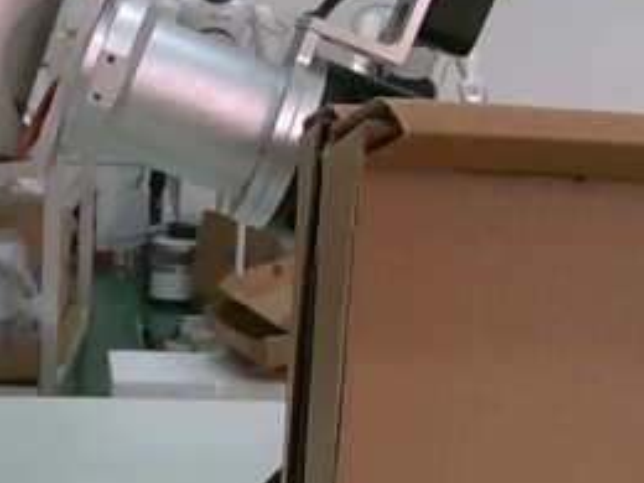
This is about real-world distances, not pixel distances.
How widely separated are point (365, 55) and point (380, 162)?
0.653 ft

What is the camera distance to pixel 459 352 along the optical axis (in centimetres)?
22.0

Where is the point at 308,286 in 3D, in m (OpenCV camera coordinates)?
(-0.003, 0.009, 0.197)

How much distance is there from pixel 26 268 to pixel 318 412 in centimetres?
160.0

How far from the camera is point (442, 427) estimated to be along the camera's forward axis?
0.722 feet

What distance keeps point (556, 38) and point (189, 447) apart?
4.25 metres

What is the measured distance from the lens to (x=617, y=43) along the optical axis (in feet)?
15.32

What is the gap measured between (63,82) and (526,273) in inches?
8.56

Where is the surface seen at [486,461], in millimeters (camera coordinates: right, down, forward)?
(37, 50, 223)

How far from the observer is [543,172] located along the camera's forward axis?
0.711ft

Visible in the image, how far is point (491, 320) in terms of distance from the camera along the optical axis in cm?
22.1

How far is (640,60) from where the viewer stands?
469.2cm

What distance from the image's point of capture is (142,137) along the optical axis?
383 millimetres

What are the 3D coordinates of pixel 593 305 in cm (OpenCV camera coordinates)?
(6.0, 1.5, 22.6)

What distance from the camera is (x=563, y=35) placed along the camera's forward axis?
15.219ft

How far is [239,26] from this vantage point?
3580 mm
